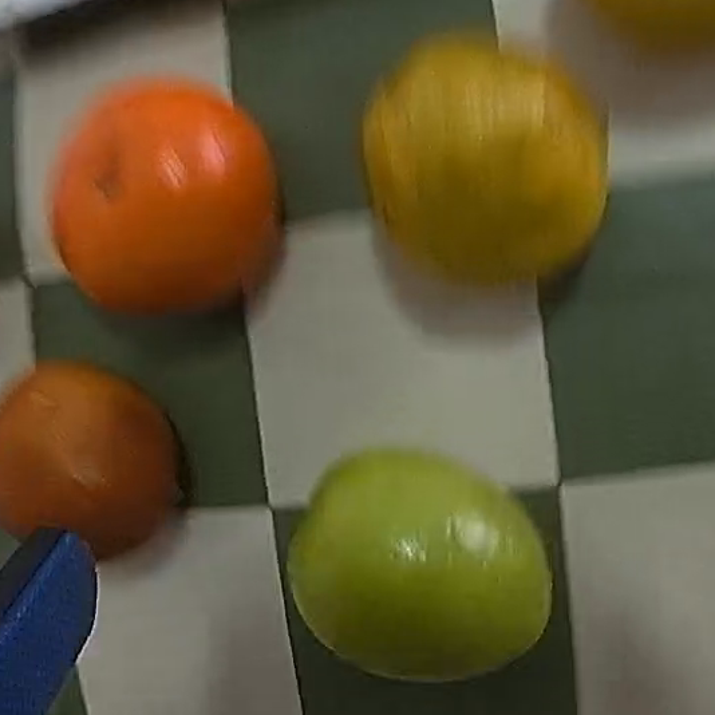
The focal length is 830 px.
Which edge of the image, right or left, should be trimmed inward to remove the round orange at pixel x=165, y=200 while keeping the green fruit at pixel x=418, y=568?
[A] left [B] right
A
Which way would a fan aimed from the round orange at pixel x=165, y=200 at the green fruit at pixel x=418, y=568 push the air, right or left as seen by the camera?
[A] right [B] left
A
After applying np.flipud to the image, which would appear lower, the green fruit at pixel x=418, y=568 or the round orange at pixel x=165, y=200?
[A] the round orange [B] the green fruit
A
